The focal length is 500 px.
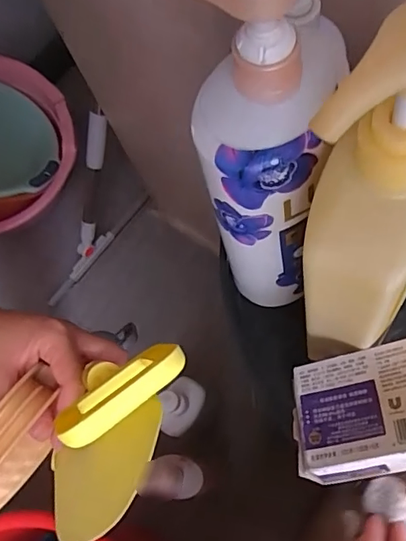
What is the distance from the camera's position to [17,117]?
1184 mm

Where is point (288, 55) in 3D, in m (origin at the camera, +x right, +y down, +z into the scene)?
(0.039, -0.093, 0.222)

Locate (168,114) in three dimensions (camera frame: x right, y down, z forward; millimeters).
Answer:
(-51, -259, 876)

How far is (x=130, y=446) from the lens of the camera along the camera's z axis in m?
0.304

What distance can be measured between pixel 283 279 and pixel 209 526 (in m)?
0.823

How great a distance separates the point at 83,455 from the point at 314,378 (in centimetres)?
15.4

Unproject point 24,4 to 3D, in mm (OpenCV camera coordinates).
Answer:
(-366, -557, 1151)

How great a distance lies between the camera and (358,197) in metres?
0.209

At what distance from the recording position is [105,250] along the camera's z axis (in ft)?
3.789

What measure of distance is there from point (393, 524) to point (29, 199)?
0.903 metres

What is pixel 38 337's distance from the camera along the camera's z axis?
0.356 metres

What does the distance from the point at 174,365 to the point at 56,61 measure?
44.29 inches

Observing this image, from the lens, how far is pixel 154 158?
1.026 meters

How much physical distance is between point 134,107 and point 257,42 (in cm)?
72.9

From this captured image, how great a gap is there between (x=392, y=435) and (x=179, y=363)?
12.3 cm

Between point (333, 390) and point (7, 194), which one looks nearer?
point (333, 390)

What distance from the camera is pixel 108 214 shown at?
110.8 cm

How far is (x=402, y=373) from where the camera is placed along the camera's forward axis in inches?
10.77

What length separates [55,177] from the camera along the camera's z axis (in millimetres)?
1054
